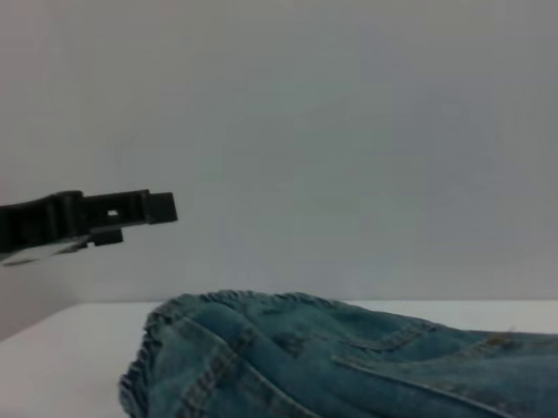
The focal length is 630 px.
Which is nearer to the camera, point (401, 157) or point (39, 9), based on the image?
point (401, 157)

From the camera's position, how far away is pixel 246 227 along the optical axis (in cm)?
58.8

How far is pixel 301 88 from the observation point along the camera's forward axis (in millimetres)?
502

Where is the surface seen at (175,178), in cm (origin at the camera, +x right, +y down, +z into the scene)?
(-10.1, -3.0, 61.9)

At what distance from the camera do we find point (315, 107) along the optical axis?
19.64 inches

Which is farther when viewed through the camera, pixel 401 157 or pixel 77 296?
pixel 77 296

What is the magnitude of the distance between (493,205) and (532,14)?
0.13 meters

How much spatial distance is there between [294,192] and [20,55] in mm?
352

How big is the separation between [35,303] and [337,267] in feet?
1.59

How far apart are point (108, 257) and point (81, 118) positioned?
163mm

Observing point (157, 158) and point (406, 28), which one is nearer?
point (406, 28)

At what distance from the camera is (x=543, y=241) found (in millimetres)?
413

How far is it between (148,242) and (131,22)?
228 millimetres

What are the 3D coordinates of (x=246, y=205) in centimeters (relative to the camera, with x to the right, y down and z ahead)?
(-3.0, -0.3, 57.9)

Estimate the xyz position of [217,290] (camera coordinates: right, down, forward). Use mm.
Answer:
(-63, 83, 644)

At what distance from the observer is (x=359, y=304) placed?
531 millimetres

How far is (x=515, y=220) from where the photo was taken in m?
0.42

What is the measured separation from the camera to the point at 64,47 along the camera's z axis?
2.098 feet

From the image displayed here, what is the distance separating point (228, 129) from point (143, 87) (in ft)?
0.33

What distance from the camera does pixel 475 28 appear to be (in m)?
0.39

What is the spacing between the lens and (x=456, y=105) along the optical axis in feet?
1.37
